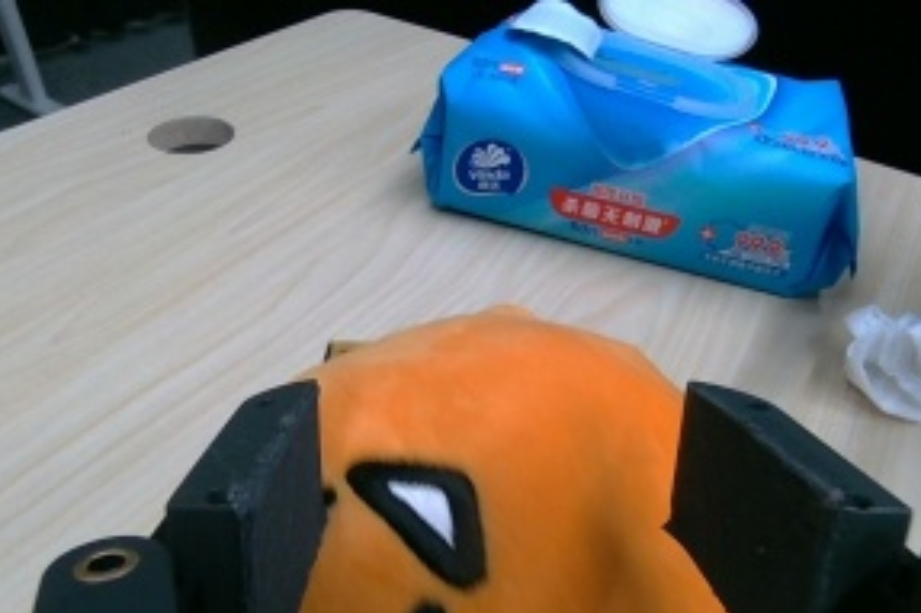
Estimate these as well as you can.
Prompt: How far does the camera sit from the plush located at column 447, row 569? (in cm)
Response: The plush located at column 447, row 569 sits about 9.5 centimetres away.

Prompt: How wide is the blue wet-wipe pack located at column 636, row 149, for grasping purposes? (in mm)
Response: That'd be about 106 millimetres.

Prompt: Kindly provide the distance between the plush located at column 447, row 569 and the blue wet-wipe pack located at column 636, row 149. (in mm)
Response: They're about 263 millimetres apart.

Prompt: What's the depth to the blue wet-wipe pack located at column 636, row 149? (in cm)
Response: The blue wet-wipe pack located at column 636, row 149 sits about 30.7 centimetres away.

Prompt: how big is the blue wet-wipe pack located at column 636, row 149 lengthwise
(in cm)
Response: close to 18.9 centimetres

